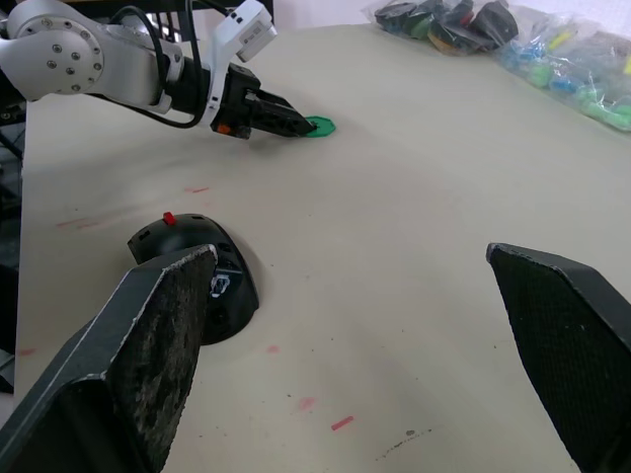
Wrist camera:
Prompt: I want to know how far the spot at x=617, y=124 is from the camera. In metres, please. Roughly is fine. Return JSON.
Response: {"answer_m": 0.45}

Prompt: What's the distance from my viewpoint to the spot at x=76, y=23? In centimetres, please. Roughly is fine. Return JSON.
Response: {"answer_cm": 28}

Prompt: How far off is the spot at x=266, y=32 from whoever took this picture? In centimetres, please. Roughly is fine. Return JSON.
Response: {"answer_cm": 35}

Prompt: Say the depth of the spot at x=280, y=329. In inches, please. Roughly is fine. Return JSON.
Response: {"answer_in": 9}

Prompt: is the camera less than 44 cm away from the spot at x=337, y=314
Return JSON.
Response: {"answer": true}

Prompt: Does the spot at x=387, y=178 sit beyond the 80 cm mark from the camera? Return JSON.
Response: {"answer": false}

